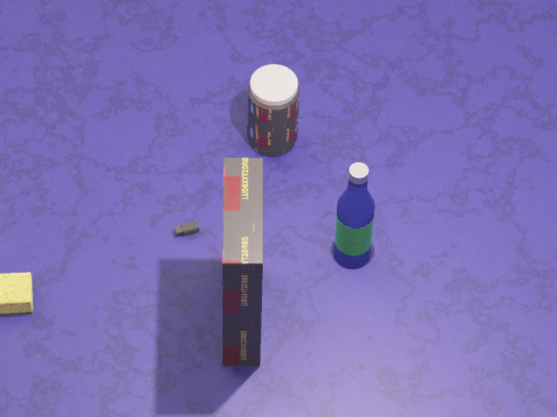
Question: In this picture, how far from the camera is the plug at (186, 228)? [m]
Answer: 3.7 m

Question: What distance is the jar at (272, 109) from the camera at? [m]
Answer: 3.7 m

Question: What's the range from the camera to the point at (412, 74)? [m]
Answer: 3.9 m

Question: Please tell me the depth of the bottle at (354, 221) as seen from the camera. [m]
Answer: 3.5 m

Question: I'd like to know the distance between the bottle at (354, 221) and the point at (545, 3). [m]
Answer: 0.7 m

